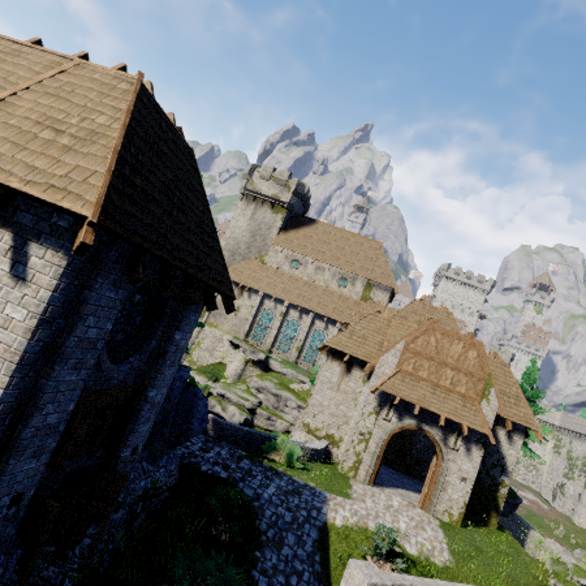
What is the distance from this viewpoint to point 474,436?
21.5 metres

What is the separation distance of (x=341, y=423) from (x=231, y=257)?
29.6 metres

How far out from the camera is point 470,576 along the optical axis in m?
16.7

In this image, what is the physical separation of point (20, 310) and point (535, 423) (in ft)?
85.0

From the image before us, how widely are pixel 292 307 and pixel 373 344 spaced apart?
1984 cm

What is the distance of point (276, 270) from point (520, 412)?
96.2 ft

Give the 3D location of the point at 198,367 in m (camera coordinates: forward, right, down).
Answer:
(42.42, -9.51, 7.48)

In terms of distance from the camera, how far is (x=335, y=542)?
15.2 metres

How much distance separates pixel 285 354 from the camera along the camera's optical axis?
145 feet

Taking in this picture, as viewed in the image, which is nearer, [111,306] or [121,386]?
[111,306]

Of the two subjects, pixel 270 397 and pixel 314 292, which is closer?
pixel 270 397

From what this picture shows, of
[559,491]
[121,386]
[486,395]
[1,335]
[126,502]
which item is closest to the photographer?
[1,335]

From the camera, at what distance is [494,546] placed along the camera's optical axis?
2046 centimetres

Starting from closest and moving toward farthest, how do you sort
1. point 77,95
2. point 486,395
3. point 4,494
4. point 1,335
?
point 1,335 < point 4,494 < point 77,95 < point 486,395

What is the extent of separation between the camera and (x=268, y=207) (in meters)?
50.6

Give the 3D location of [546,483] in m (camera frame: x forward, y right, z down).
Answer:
(80.87, 48.32, 36.21)

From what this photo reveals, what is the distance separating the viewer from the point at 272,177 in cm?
5055

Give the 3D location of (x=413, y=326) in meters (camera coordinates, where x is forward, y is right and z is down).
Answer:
(26.10, 7.53, 2.03)

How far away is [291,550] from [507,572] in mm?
10329

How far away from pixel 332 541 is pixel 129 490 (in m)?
8.00

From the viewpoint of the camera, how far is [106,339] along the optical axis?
26.2 feet

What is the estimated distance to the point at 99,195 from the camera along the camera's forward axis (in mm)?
5805

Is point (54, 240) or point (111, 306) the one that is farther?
point (111, 306)
